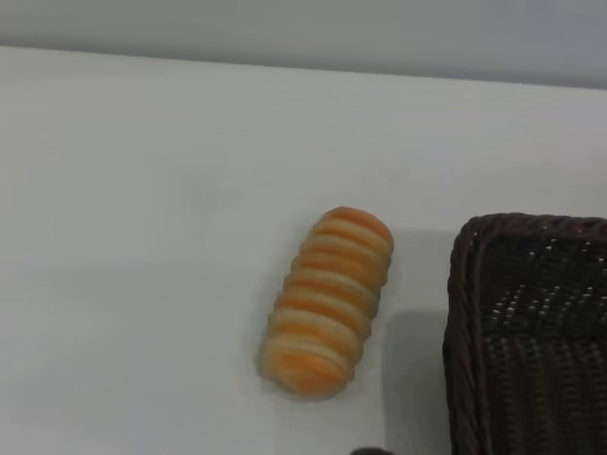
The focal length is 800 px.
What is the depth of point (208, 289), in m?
0.557
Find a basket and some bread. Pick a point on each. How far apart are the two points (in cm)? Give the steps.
Basket: pixel (556, 392), depth ≈ 52.8 cm
Bread: pixel (325, 303), depth ≈ 51.1 cm
Offset across the image ≈ 16.3 cm
Depth offset = 52.8 - 51.1 = 1.7 cm
Straight-line distance = sqrt(offset across the image^2 + depth offset^2) = sqrt(16.3^2 + 1.7^2) = 16.4 cm
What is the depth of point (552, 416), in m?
0.518
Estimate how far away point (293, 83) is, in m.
0.679
